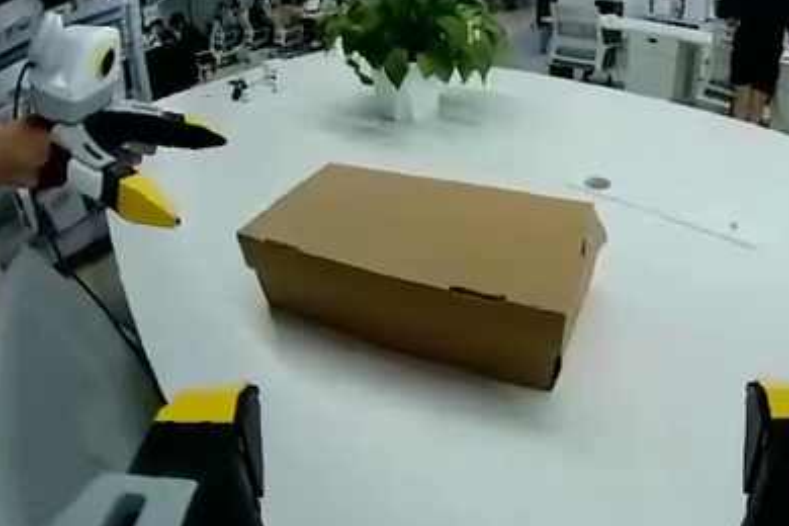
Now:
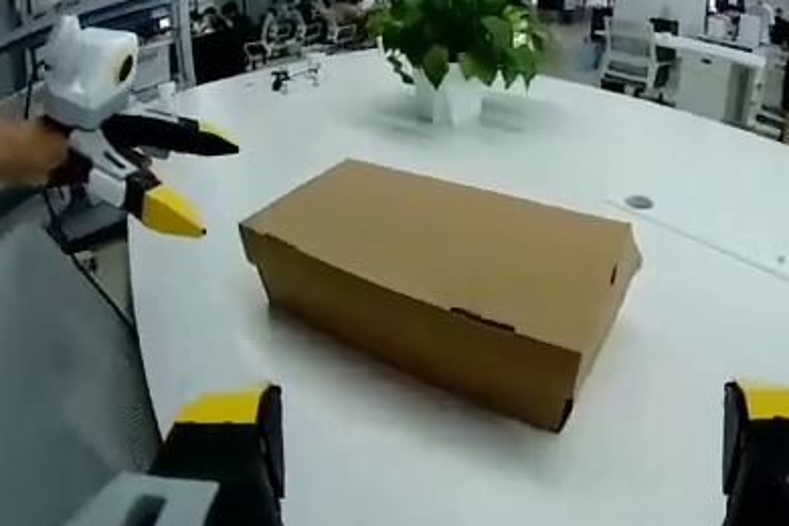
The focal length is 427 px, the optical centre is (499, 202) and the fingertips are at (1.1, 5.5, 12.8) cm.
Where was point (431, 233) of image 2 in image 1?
[419, 225]
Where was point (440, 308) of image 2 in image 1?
[438, 288]
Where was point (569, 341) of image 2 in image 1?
[554, 305]
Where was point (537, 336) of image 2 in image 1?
[527, 303]
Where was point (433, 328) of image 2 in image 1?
[429, 309]
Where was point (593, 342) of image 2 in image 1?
[573, 308]
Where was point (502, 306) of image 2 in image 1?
[491, 282]
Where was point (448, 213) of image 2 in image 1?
[430, 206]
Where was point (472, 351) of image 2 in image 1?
[465, 324]
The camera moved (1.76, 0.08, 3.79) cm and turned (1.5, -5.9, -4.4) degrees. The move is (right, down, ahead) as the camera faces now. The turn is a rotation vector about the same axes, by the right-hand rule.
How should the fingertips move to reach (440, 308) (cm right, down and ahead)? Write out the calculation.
Match in image 1: (438, 288)
Lens distortion: small
Corrected for the turn = (438, 288) rotated by (-1.5, 5.9, 4.4) degrees = (475, 296)
Shift in x = 475 - 440 = 35 px
Pixels from centre = 475 - 499 = -24 px
Depth = (focal length · move right - pixels from centre · move ahead) / shift = (427 · 1.76 - (-24) · 3.79) / 35 = (751.52 - (-90.96)) / 35 = 842.48 / 35 = 24.1 cm
Right of the camera = (x - centre x) · depth / focal length = (440 - 499) · 24.1 / 427 = -3.3 cm
Down from the camera = (y - centre y) · depth / focal length = (308 - 202) · 24.1 / 427 = 6.0 cm
From the fingertips = (right, down, depth) - fingertips = (-3.3, 6.0, 24.1) - (1.1, 5.5, 12.8) = (-4.4, 0.5, 11.3) cm
Would the fingertips close on that exact spot? no
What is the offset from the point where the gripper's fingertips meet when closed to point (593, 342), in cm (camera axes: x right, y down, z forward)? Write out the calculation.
Match in image 1: (573, 308)
Lens distortion: too large to triangulate
Estimated depth ≈ 23.0 cm
Right of the camera ≈ 5.4 cm
Down from the camera ≈ 8.0 cm
From the fingertips = (right, down, depth) - fingertips = (5.4, 8.0, 23.0) - (1.1, 5.5, 12.8) = (4.3, 2.5, 10.2) cm
Would the fingertips close on that exact spot? no
